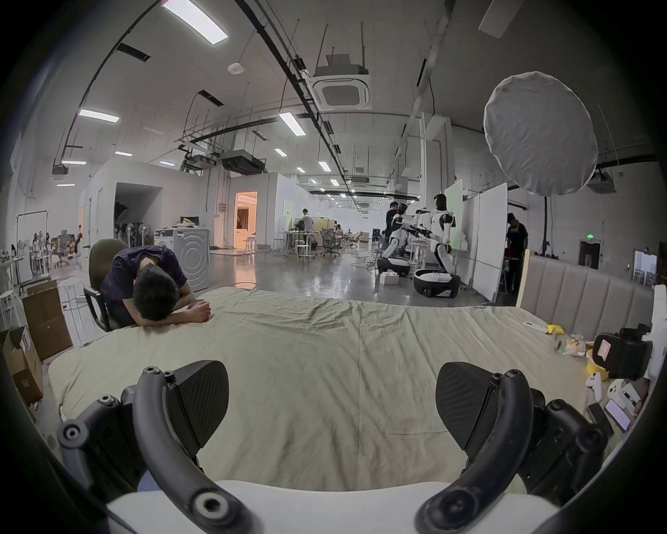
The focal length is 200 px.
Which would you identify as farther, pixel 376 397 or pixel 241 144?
pixel 241 144

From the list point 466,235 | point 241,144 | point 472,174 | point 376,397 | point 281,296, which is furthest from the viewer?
point 241,144

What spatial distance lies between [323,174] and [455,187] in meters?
5.212

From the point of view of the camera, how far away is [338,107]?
115.53 inches

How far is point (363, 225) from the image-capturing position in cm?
710.4

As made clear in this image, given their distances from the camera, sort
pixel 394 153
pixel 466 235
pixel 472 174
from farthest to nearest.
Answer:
pixel 394 153, pixel 472 174, pixel 466 235

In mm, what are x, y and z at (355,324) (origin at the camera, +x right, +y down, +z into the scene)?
(90, 232, 780)

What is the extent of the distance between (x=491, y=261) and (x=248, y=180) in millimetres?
7731

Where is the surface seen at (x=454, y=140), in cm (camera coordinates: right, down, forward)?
(403.4, -423.6, 491.8)

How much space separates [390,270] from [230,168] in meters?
6.337

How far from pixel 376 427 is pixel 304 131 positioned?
5.546 m

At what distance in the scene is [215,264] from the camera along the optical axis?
4.470 metres

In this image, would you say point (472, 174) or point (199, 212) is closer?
point (472, 174)

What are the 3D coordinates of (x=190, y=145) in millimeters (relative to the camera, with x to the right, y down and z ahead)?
(-4411, -3759, 4252)

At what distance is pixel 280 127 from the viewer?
537.0 centimetres

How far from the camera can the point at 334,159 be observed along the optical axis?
21.595 feet

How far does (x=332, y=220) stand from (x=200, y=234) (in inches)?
198.95

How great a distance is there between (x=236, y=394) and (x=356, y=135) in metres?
7.779

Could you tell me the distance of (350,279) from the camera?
3.778 meters

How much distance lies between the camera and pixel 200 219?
20.346 feet

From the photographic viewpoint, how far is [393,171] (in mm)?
6846

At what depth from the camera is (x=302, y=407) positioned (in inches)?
13.78

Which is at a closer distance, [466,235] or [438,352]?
[438,352]
